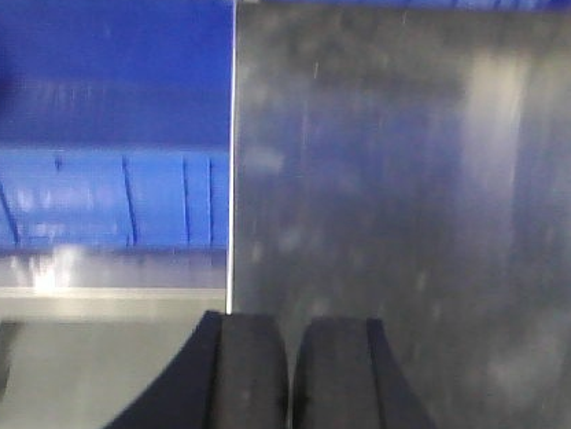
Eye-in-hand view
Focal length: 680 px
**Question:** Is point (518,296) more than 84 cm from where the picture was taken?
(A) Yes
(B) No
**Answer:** (B)

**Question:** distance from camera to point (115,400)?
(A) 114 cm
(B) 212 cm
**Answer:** (A)

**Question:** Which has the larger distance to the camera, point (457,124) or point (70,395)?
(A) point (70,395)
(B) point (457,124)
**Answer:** (A)

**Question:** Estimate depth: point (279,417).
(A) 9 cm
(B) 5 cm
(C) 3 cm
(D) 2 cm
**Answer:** (A)

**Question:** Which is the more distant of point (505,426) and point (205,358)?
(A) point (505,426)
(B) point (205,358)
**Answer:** (A)

